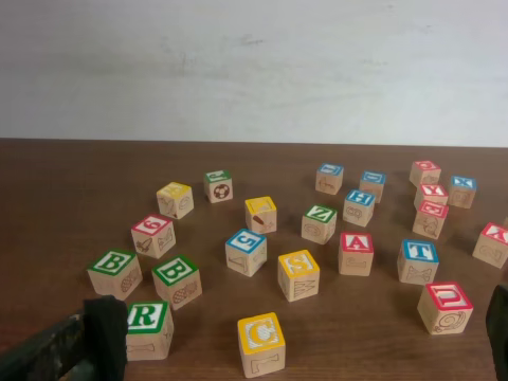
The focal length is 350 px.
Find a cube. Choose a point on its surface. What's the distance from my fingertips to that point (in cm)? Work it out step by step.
Where the fingertips would meet: at (293, 312), depth ≈ 9.5 cm
Cube: at (357, 254), depth ≈ 33.0 cm
Forward = object depth - fingertip depth = 33.0 - 9.5 = 23.5 cm
Right of the fingertips ≈ 5.9 cm
Down from the fingertips ≈ 2.7 cm
Straight-line distance = √(forward² + right² + down²) = √(23.5² + 5.9² + 2.7²) = 24.4 cm
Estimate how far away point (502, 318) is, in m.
0.080
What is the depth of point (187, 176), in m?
0.507
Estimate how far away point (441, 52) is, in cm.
55.1
